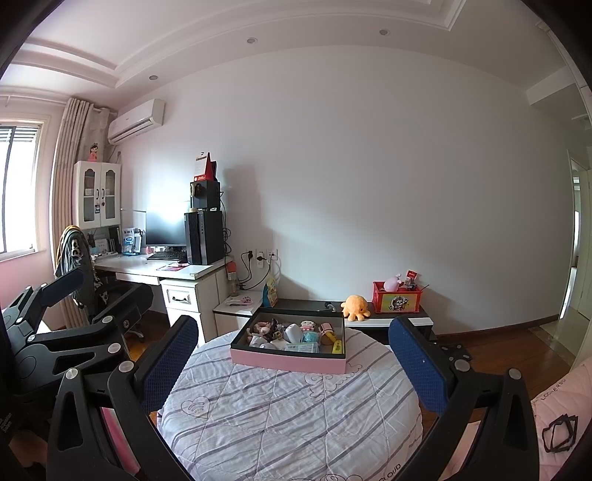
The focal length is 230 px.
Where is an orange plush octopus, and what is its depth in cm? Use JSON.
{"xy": [355, 307], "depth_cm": 139.2}
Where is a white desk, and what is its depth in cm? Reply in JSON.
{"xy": [159, 275], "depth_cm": 133.6}
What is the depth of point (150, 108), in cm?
158.2
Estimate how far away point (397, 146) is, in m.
1.451
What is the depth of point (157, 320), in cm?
204.7
